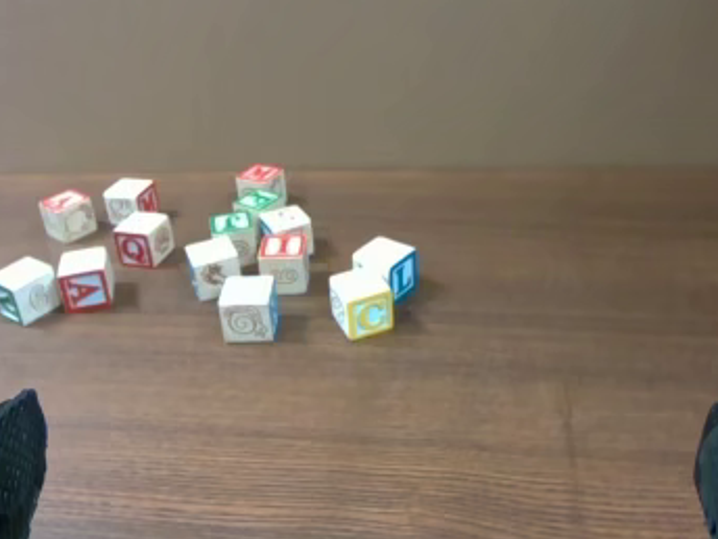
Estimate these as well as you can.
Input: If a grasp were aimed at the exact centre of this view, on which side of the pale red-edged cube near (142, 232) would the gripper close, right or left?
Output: right
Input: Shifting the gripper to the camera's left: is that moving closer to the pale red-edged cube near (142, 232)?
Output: yes
